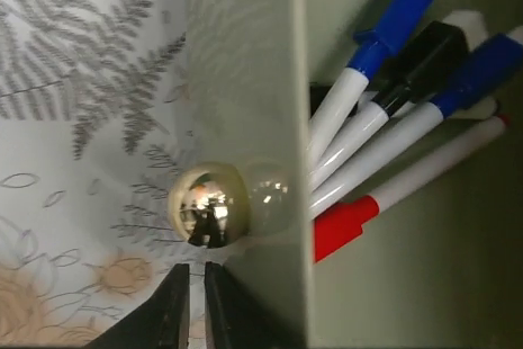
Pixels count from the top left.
<question>what's the forward distance to the blue-capped marker at [498, 59] from the fingertips along the gripper's pointing direction
(Unit: mm) Roughly is fine.</question>
<answer>~50 mm</answer>
<question>The blue-capped marker at [498, 59] is to the right of the end effector, true? (Y/N)</question>
<answer>Y</answer>
